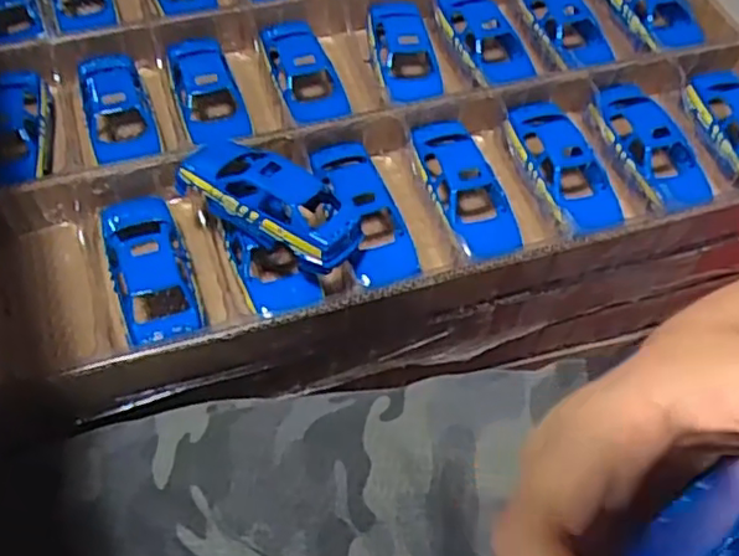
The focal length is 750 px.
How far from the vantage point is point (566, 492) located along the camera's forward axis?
163 mm

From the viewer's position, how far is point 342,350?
1.706 feet

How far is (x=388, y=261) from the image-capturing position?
516 millimetres

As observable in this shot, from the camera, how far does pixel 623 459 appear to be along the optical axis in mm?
169

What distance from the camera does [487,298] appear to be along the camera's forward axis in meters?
0.53

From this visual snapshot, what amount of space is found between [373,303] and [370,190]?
0.10 metres

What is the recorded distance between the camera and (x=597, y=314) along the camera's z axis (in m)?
0.60

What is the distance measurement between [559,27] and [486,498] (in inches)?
17.99

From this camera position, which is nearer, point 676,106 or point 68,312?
point 68,312

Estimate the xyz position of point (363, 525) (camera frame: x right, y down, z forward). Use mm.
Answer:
(-3, 133, 403)

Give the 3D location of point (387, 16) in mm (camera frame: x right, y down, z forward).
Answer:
(16, -225, 645)

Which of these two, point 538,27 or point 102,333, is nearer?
point 102,333

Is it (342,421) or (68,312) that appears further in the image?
(68,312)

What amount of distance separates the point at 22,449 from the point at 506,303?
328mm

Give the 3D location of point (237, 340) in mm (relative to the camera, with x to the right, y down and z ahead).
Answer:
(-83, 39, 468)

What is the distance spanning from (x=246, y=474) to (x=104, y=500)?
8.4cm

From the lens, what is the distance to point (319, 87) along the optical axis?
2.091 feet

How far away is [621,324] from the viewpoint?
2.070ft

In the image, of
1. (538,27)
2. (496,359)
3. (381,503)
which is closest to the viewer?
(381,503)

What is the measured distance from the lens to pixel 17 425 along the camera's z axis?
0.43 meters

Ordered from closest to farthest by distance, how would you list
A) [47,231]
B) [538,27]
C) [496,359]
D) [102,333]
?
[102,333]
[47,231]
[496,359]
[538,27]

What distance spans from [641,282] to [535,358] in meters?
0.11

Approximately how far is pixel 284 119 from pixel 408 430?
281mm
